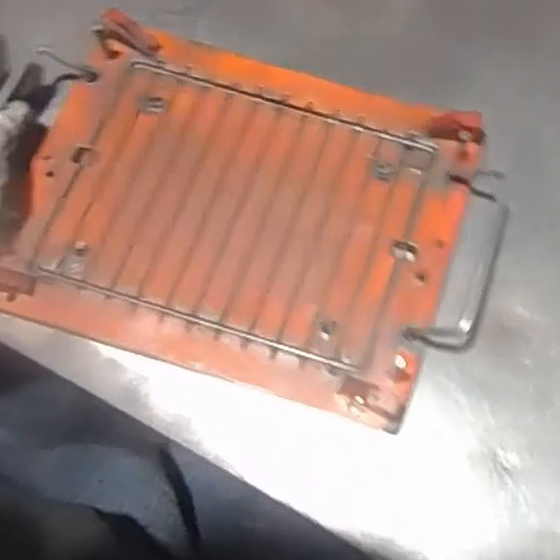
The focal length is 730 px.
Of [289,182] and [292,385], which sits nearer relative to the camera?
[292,385]

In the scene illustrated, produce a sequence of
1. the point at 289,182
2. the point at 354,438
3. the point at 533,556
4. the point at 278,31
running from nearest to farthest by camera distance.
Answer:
the point at 533,556 < the point at 354,438 < the point at 289,182 < the point at 278,31

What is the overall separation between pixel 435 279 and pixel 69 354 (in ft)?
0.843

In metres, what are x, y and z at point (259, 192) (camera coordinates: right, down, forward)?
(-0.014, -0.064, 0.544)

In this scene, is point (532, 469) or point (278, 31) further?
point (278, 31)

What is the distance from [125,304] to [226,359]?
0.079m

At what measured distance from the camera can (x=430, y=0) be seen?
24.50 inches

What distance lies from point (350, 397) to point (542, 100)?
294 millimetres

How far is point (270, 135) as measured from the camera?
562mm

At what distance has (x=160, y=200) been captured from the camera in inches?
21.45

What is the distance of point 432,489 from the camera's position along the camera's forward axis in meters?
0.467

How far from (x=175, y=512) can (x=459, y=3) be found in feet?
1.576

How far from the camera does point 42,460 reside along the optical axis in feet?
1.886

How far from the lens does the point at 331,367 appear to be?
0.486 m

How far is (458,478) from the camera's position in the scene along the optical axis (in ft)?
1.530

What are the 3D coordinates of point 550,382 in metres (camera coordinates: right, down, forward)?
(0.186, 0.071, 0.483)

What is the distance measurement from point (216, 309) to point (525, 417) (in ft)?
0.728

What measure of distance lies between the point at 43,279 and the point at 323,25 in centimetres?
30.5

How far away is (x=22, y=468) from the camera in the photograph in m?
0.564

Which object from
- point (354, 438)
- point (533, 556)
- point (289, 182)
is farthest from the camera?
point (289, 182)

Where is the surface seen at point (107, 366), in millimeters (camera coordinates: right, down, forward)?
(-115, 59, 510)

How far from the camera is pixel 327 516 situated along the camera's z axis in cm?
47.2

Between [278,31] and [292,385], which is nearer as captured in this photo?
[292,385]
